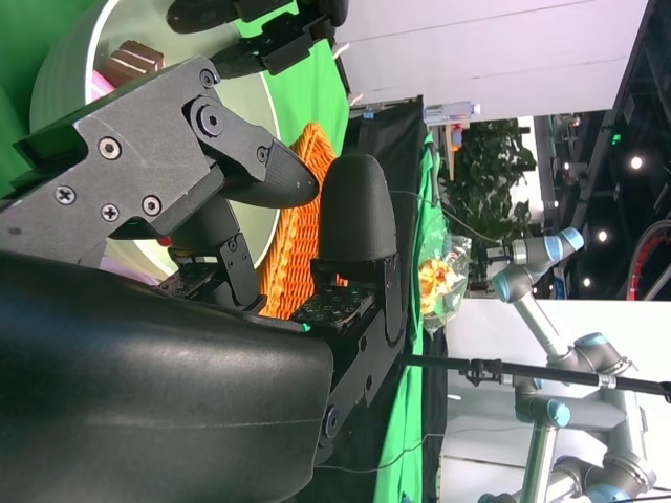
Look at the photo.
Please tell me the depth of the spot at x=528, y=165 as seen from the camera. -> Approximately 182.0 in.
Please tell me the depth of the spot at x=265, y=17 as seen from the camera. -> Approximately 20.7 in.
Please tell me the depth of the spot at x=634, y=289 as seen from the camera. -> Approximately 198.2 in.
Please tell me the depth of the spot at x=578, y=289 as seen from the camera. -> Approximately 207.5 in.
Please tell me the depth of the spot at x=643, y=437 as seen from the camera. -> Approximately 55.6 in.
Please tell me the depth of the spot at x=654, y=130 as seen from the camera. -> Approximately 179.2 in.
